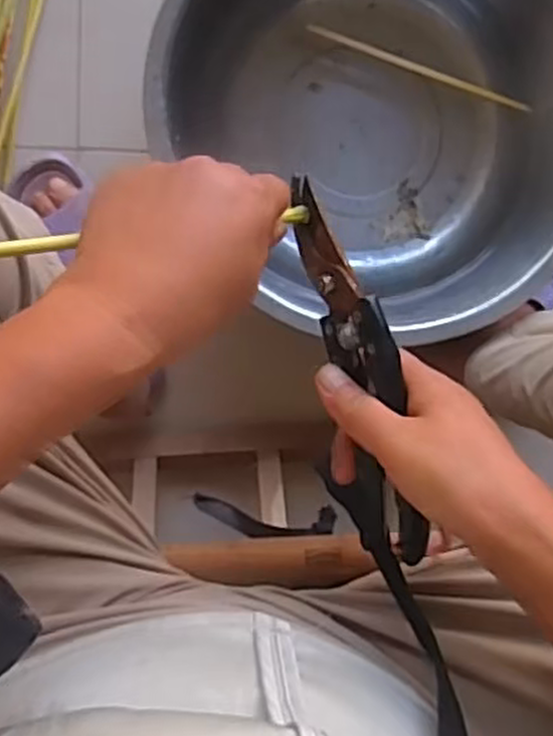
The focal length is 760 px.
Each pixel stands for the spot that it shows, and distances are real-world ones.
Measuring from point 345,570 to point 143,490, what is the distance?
0.281m

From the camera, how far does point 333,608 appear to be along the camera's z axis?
0.418 meters

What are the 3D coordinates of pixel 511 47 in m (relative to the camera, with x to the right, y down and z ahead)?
(0.224, -0.305, 0.685)

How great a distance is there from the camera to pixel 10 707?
0.315 metres

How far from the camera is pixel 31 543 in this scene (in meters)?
0.372

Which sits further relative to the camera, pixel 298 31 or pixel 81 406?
pixel 298 31

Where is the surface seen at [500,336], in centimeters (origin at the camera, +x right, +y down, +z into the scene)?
(18.9, -2.7, 63.8)

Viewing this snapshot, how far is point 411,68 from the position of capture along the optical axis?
70.2cm

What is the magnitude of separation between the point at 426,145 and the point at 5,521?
0.535 meters

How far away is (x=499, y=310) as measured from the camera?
2.035 ft

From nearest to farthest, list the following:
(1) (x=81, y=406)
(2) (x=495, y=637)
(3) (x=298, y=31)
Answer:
(1) (x=81, y=406)
(2) (x=495, y=637)
(3) (x=298, y=31)

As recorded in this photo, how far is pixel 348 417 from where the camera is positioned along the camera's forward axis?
0.358 m

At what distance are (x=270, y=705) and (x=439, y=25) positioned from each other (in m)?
0.619

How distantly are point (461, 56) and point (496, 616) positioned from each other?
0.525 meters

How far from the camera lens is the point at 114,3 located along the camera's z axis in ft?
2.285

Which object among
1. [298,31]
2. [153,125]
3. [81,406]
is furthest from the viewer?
[298,31]

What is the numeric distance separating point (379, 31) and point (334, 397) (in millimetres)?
483

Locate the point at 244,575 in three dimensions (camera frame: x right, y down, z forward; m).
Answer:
(-0.018, 0.119, 0.462)

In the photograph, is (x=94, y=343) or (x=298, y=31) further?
(x=298, y=31)

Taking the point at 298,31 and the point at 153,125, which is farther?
the point at 298,31

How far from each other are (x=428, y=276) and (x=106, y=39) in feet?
1.266

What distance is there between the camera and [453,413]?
349 millimetres

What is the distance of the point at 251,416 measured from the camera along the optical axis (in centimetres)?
76.8
